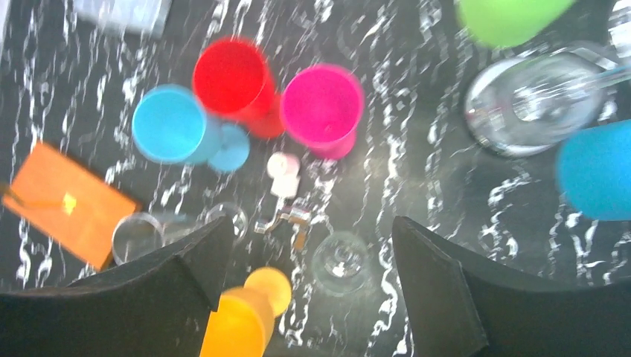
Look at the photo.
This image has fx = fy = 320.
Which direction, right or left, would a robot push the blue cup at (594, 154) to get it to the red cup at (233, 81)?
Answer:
left
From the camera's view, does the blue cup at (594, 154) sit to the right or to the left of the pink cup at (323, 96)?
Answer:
right
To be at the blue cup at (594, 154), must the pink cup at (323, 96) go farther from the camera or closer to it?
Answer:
closer
